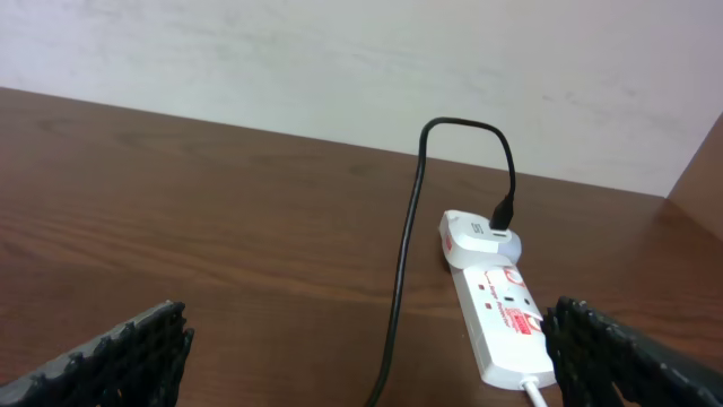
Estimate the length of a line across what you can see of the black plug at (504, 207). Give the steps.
Real size: about 3.5 cm
Opposite edges: (496, 229), (510, 196)
Size in pixels = sqrt((510 - 496)^2 + (229 - 196)^2) = 36 px
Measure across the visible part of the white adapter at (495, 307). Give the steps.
Real size: about 6.0 cm
Opposite edges: (464, 316), (531, 298)
Size in pixels = sqrt((531 - 464)^2 + (316 - 298)^2) = 69 px
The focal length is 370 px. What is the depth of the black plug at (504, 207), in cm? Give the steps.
Distance from the camera = focal length * real size / size in pixels = 370 * 3.5 / 36 = 36.0 cm
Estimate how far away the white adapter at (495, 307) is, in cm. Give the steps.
Distance from the camera = focal length * real size / size in pixels = 370 * 6.0 / 69 = 32.2 cm
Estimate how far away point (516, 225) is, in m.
0.464
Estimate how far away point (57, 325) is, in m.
0.263
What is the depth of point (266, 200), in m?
0.436
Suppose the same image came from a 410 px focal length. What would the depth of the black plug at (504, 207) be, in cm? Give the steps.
Distance from the camera = focal length * real size / size in pixels = 410 * 3.5 / 36 = 39.9 cm
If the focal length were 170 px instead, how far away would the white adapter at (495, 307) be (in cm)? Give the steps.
Distance from the camera = focal length * real size / size in pixels = 170 * 6.0 / 69 = 14.8 cm
